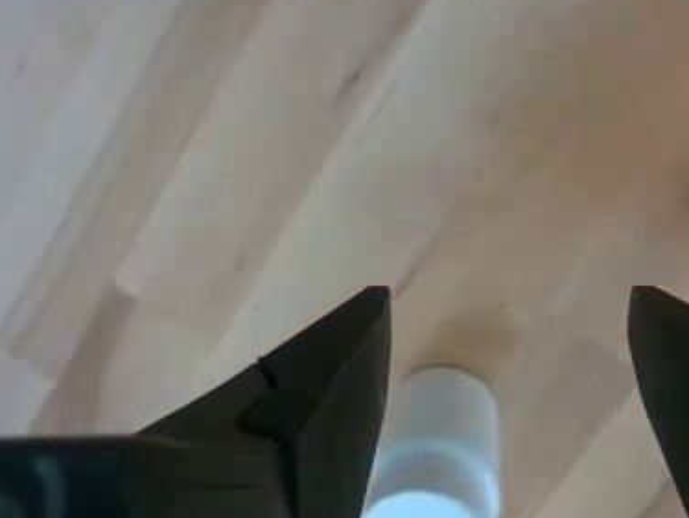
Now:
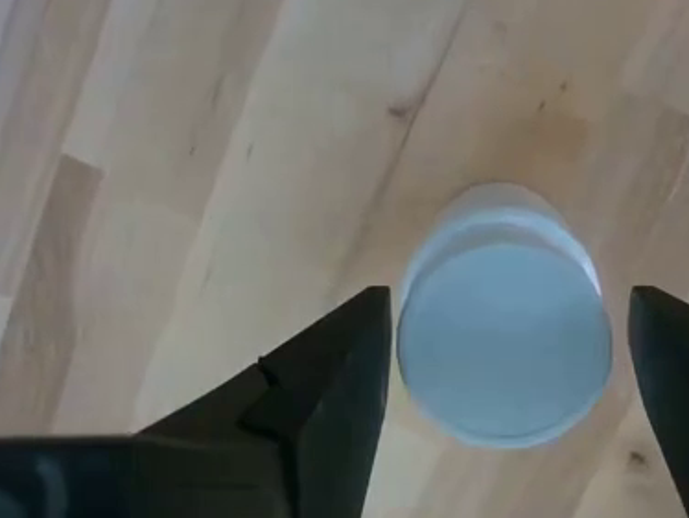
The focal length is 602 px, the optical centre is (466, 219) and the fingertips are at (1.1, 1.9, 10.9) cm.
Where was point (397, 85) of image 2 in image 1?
[388, 268]
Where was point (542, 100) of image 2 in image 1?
[488, 310]
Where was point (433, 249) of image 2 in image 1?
[397, 455]
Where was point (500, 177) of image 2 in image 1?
[452, 363]
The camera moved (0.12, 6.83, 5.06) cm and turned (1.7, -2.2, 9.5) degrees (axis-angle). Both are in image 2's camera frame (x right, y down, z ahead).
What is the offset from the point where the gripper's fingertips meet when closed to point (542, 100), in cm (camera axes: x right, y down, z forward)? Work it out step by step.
Same point in image 1: (488, 310)
Lens distortion: small
With the camera's turn undone = (488, 310) rotated by (-1.7, 2.2, -9.5) degrees = (528, 322)
Shift in y = 322 - 100 = 222 px
Pixels from centre = 322 - 219 = 103 px
Depth = (focal length · move down - pixels from centre · move ahead) / shift = (602 · 6.83 - 103 · 5.06) / 222 = (4111.66 - 521.18) / 222 = 3590.48 / 222 = 16.2 cm
Right of the camera = (x - centre x) · depth / focal length = (542 - 466) · 16.2 / 602 = 2.0 cm
Down from the camera = (y - centre y) · depth / focal length = (100 - 219) · 16.2 / 602 = -3.2 cm
From the fingertips = (right, down, depth) - fingertips = (2.0, -3.2, 16.2) - (1.1, 1.9, 10.9) = (0.9, -5.1, 5.3) cm
Between the fingers? no
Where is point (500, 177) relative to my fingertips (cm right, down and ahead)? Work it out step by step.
Same point in image 1: (452, 363)
Lens distortion: small
With the camera's turn undone = (452, 363) rotated by (-1.7, 2.2, -9.5) degrees = (501, 380)
Shift in y = 380 - 177 = 203 px
Pixels from centre = 380 - 219 = 161 px
Depth = (focal length · move down - pixels from centre · move ahead) / shift = (602 · 6.83 - 161 · 5.06) / 203 = (4111.66 - 814.66) / 203 = 3297 / 203 = 16.2 cm
Right of the camera = (x - centre x) · depth / focal length = (500 - 466) · 16.2 / 602 = 0.9 cm
Down from the camera = (y - centre y) · depth / focal length = (177 - 219) · 16.2 / 602 = -1.1 cm
From the fingertips = (right, down, depth) - fingertips = (0.9, -1.1, 16.2) - (1.1, 1.9, 10.9) = (-0.2, -3.0, 5.3) cm
Between the fingers? no
